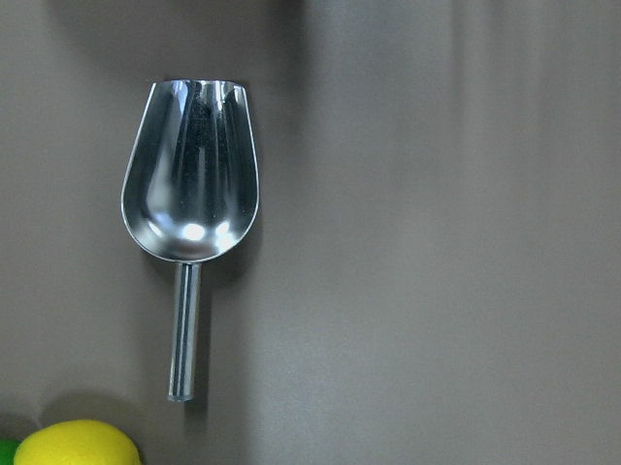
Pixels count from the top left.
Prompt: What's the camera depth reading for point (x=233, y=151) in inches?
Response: About 13.7 inches.

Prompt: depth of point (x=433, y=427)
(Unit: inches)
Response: About 14.5 inches.

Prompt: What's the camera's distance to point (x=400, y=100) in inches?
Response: It's roughly 14.2 inches from the lens.

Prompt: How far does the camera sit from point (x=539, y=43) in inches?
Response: Roughly 14.2 inches from the viewpoint.

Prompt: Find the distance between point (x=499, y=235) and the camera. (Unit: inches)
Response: Estimated at 14.4 inches.

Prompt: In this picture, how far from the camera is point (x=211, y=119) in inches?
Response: 13.8 inches.

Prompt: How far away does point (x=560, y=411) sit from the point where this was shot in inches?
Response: I'd say 14.5 inches.

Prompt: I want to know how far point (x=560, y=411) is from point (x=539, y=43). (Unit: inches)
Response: Just about 11.9 inches.

